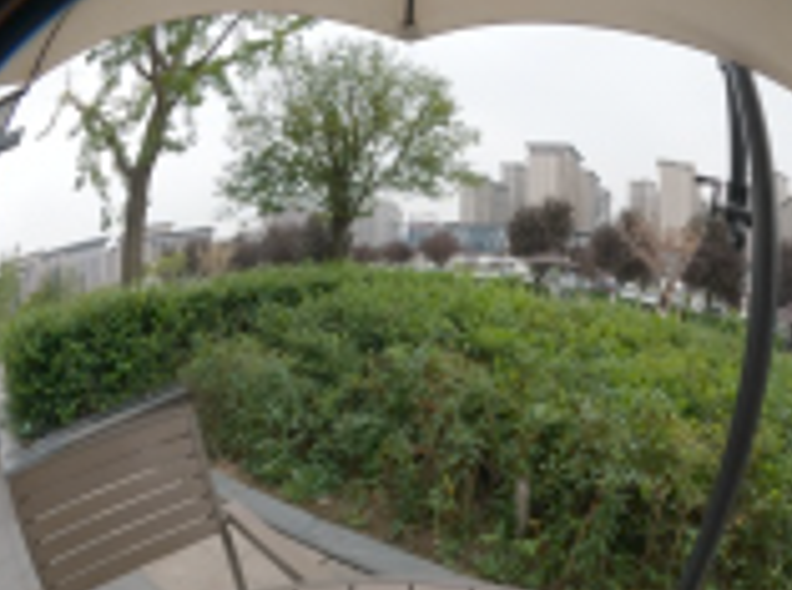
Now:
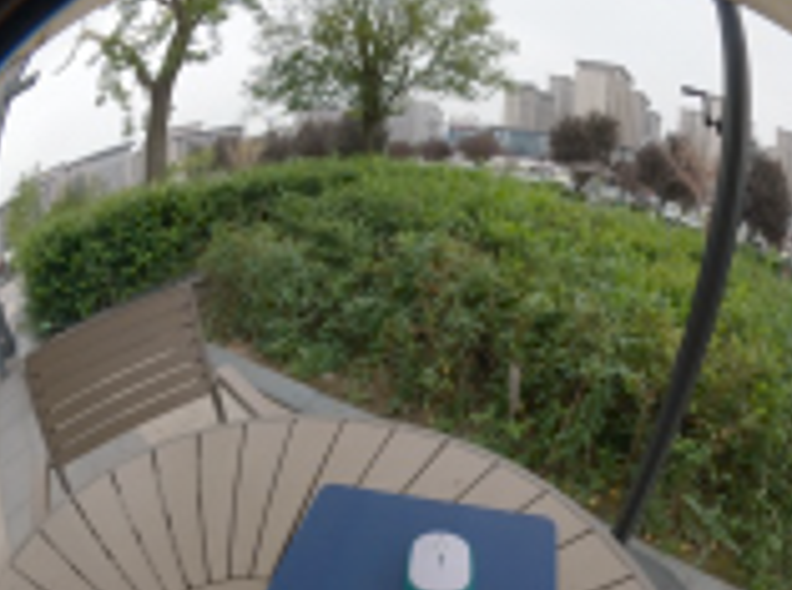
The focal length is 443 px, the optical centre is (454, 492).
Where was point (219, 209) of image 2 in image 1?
[199, 317]
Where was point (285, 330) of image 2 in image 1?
[275, 451]
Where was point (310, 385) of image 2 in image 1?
[307, 511]
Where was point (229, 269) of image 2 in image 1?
[214, 384]
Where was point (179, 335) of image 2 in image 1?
[183, 465]
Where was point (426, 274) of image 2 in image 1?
[421, 390]
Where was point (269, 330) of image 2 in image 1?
[259, 450]
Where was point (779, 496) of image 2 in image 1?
[791, 567]
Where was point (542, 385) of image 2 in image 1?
[551, 498]
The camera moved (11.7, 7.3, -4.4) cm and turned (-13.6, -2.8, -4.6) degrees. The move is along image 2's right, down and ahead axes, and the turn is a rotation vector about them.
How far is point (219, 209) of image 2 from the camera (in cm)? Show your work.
In image 1: (199, 317)
Lens distortion: too large to triangulate
Depth ≈ 248.4 cm
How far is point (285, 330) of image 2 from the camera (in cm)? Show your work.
In image 1: (275, 451)
Lens distortion: too large to triangulate
Depth ≈ 214.6 cm
